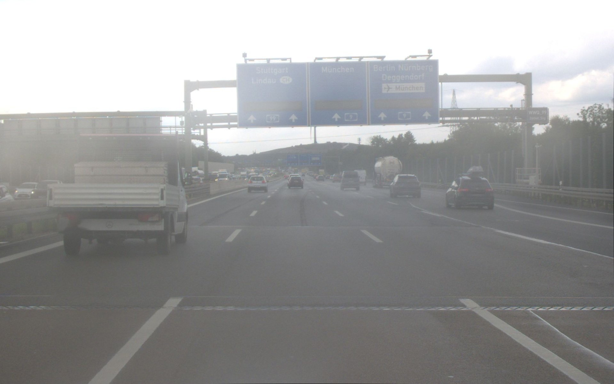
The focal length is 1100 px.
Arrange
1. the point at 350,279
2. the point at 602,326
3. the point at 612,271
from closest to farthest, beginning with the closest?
1. the point at 602,326
2. the point at 350,279
3. the point at 612,271

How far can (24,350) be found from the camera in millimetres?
9408

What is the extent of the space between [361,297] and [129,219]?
820 cm

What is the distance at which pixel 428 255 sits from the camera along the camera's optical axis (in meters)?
20.0

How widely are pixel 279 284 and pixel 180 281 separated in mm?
1366

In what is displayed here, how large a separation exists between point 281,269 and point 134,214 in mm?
2710

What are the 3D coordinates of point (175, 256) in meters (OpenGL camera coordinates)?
(-2.29, -1.20, -19.43)

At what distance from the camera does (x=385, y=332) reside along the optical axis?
10.4 m

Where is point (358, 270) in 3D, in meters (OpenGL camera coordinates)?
(0.83, -1.27, -17.00)

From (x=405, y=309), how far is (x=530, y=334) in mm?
1973

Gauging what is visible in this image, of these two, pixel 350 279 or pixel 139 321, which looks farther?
pixel 350 279

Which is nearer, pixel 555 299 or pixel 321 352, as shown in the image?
pixel 321 352

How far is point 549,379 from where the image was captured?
26.1 feet

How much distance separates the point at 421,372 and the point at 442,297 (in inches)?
200

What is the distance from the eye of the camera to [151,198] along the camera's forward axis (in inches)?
702

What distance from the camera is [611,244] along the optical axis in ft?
78.0

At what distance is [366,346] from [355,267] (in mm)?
7927

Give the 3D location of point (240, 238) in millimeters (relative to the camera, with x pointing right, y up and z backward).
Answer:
(-1488, -1157, -25138)

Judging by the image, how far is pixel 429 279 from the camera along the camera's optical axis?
15291 millimetres

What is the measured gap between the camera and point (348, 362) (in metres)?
8.69

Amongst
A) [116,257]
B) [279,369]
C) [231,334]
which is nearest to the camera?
[279,369]

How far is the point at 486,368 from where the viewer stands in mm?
8463

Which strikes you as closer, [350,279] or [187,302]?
[187,302]
